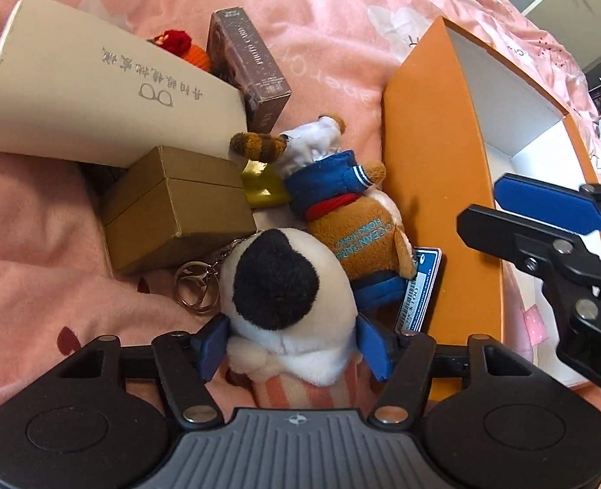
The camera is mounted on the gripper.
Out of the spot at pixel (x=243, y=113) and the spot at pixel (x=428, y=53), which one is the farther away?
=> As for the spot at pixel (x=243, y=113) and the spot at pixel (x=428, y=53), the farther away is the spot at pixel (x=428, y=53).
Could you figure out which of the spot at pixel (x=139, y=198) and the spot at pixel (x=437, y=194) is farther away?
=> Given the spot at pixel (x=139, y=198) and the spot at pixel (x=437, y=194), the farther one from the lens is the spot at pixel (x=437, y=194).
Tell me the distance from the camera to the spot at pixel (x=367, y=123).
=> Seen from the camera, the spot at pixel (x=367, y=123) lies at a depth of 0.254 m.
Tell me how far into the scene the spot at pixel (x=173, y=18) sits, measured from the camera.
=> The spot at pixel (x=173, y=18) has a depth from the camera of 0.204 m.
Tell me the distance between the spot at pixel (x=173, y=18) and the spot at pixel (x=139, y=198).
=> Measured point to point, the spot at pixel (x=173, y=18) and the spot at pixel (x=139, y=198) are 0.184 m apart.
